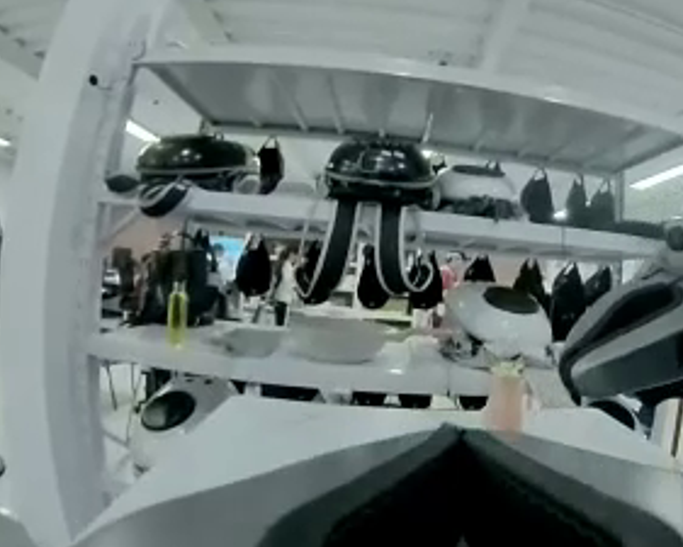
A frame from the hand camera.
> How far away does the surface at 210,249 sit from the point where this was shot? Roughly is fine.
By my estimate, the surface at 210,249 is 1.5 meters from the camera.
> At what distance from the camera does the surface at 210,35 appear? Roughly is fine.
From the lens, the surface at 210,35 is about 2.3 meters away.
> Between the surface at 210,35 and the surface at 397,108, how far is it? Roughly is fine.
The direct distance between the surface at 397,108 and the surface at 210,35 works out to 1.9 meters.
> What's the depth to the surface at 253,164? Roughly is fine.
From the viewpoint of this photo, the surface at 253,164 is 1.3 meters away.
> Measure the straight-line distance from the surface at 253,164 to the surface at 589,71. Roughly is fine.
distance from the surface at 253,164 to the surface at 589,71 is roughly 2.4 meters
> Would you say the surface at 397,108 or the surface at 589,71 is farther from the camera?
Given the surface at 397,108 and the surface at 589,71, the farther one from the lens is the surface at 589,71.
